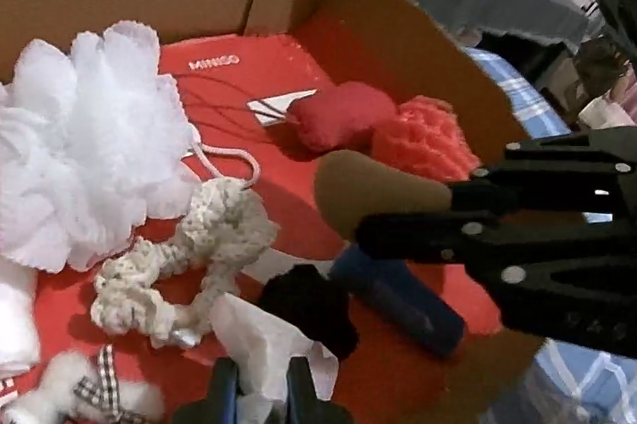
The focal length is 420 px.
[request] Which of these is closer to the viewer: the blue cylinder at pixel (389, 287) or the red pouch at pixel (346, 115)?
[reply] The blue cylinder.
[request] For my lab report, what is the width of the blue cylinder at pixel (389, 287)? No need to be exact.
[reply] 24 millimeters.
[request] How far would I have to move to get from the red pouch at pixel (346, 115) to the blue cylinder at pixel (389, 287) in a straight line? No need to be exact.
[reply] 97 millimeters.
